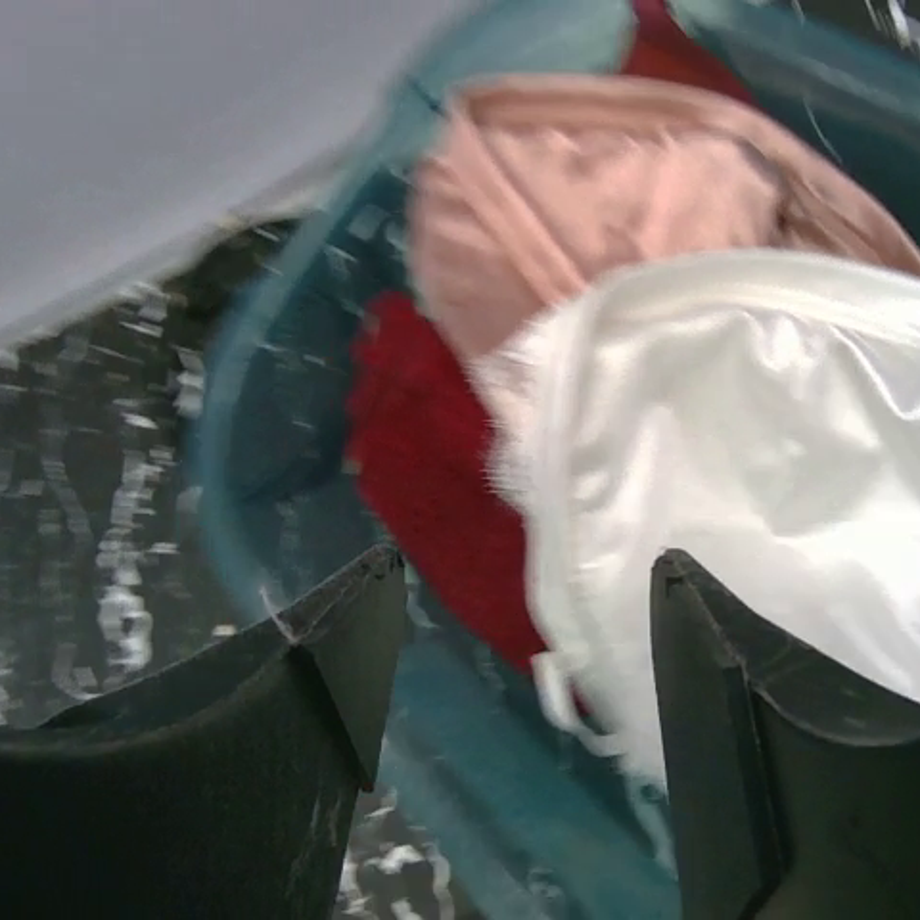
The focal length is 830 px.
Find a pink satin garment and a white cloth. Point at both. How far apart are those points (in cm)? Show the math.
Pink satin garment: at (595, 173), depth ≈ 27.3 cm
White cloth: at (786, 413), depth ≈ 21.3 cm
Difference in the image plane ≈ 9.5 cm
Depth difference = 27.3 − 21.3 = 6.0 cm
Total distance = √(difference in the image plane² + depth difference²) = √(9.5² + 6.0²) = 11.2 cm
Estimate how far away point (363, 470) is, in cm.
32.6
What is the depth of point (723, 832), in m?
0.08
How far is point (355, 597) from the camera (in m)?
0.11
